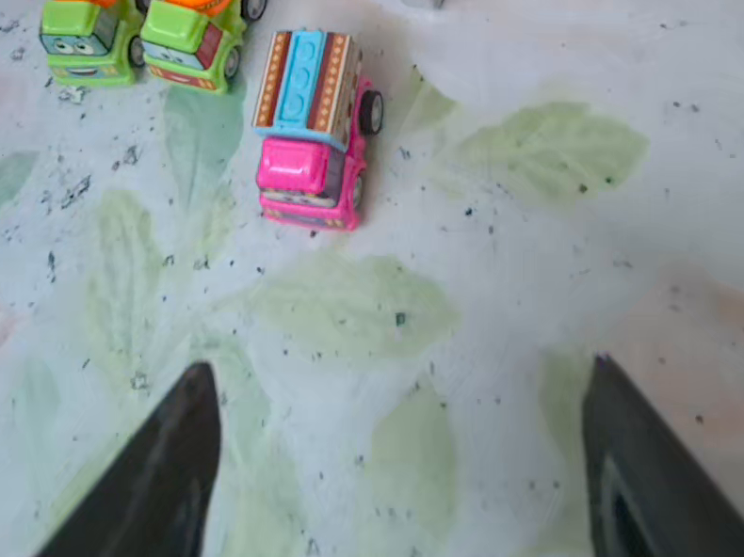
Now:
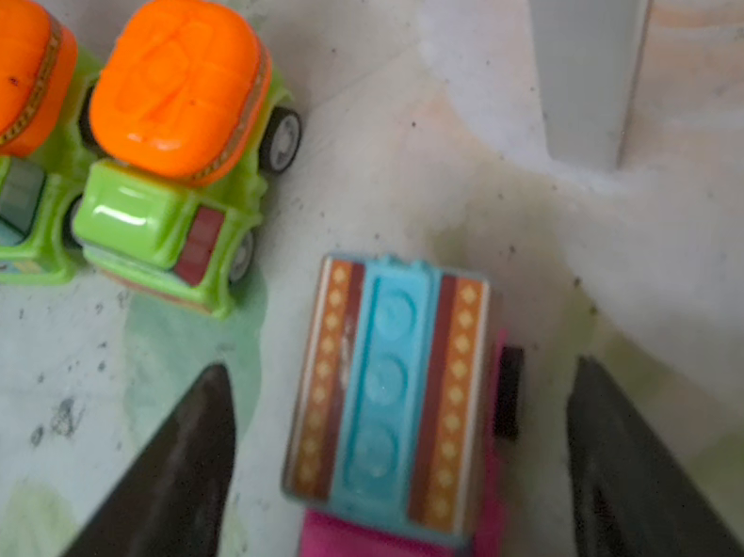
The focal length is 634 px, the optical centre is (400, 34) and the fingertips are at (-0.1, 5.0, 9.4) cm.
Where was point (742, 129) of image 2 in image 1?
out of view
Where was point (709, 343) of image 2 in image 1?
[476, 89]
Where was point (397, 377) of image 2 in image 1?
[305, 76]
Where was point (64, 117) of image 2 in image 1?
out of view
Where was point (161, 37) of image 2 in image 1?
out of view
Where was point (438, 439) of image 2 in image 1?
[322, 97]
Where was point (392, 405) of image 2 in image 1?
[302, 87]
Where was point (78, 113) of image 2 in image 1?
out of view
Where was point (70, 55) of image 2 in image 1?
out of view
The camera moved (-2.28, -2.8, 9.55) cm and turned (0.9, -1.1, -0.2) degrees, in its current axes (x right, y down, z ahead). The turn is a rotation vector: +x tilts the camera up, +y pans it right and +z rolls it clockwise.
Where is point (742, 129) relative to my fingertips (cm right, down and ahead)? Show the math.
Match in image 1: out of view, so can't triangulate
Depth: about 11.7 cm
Right of the camera: about 6.3 cm
Down from the camera: about 1.6 cm
Offset = (right, down, depth) - fingertips = (6.3, 1.6, 11.7) - (-0.1, 5.0, 9.4) = (6.4, -3.4, 2.3) cm
If I closed now, would that point be between the fingertips? no
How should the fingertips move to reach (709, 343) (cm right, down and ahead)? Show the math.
Match in image 1: (476, 89)
Lens distortion: small
Corrected for the turn = (476, 89) rotated by (-0.9, 1.1, 0.2) degrees = (488, 99)
Disparity in y = 99 - 343 = -244 px
Pixels from centre = 99 - 34 = 65 px
Depth = (focal length * move down - pixels from centre * move ahead) / disparity = (634 * (-2.8) - 65 * 9.55) / (-244) = (-1775.2 - 620.75) / (-244) = -2395.95 / (-244) = 9.8 cm
Right of the camera: about 4.8 cm
Down from the camera: about 4.5 cm
Offset = (right, down, depth) - fingertips = (4.8, 4.5, 9.8) - (-0.1, 5.0, 9.4) = (4.9, -0.5, 0.4) cm
If I closed now, would that point be between the fingertips? maybe
